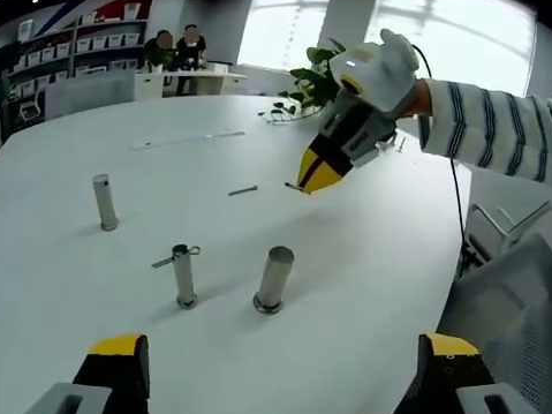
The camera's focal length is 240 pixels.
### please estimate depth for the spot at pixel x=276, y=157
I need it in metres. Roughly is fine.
0.52 metres.

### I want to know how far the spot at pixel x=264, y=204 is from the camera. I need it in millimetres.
351 millimetres.

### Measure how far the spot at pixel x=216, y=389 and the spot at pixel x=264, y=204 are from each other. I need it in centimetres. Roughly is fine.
25 centimetres.

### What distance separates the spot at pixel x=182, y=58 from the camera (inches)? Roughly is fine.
116 inches.

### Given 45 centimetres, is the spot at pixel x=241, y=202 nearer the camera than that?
Yes.

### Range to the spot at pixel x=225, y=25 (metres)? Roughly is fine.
3.66 metres.

